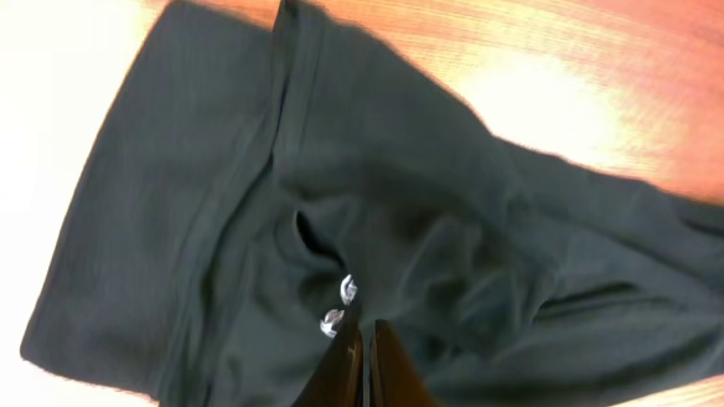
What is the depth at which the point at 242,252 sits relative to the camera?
0.216m

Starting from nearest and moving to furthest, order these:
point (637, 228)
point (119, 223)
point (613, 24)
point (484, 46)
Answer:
1. point (119, 223)
2. point (484, 46)
3. point (613, 24)
4. point (637, 228)

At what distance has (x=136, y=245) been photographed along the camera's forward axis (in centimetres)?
19.7

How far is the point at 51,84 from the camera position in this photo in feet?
0.573

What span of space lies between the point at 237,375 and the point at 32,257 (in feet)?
0.378

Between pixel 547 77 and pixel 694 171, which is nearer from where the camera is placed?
pixel 547 77

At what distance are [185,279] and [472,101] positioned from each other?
0.198 metres

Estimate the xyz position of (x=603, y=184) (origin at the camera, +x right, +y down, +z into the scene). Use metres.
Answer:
(0.189, -0.015, 0.310)

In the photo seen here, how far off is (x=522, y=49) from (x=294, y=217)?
186 millimetres

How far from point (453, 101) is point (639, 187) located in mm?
201

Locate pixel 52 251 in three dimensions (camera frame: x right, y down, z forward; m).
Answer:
(-0.142, 0.022, 0.185)

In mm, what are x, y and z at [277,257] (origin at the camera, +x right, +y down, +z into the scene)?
(-46, 29, 220)

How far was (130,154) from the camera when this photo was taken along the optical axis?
7.48 inches

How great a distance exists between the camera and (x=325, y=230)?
0.216 meters

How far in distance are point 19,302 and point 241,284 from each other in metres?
0.096

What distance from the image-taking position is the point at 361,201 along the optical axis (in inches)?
8.80

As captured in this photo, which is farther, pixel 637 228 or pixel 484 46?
pixel 637 228

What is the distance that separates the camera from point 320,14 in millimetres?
207

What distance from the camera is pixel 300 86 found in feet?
0.675

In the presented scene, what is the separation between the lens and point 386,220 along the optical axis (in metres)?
0.228

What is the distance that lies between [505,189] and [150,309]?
0.709 feet

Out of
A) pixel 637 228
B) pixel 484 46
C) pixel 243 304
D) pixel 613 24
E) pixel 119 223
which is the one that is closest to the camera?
pixel 119 223

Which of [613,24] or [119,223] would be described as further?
[613,24]
